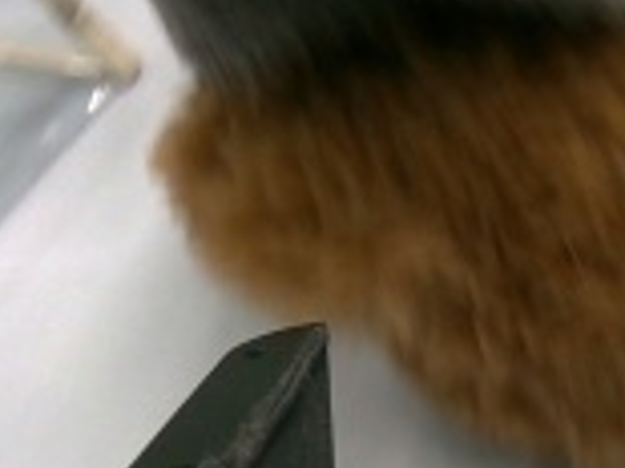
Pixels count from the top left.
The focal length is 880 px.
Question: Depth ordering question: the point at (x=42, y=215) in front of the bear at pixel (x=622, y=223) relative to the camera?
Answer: nope

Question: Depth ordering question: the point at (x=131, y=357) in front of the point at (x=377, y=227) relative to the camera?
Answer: nope

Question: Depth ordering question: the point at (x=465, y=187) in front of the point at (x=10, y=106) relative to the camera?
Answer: yep

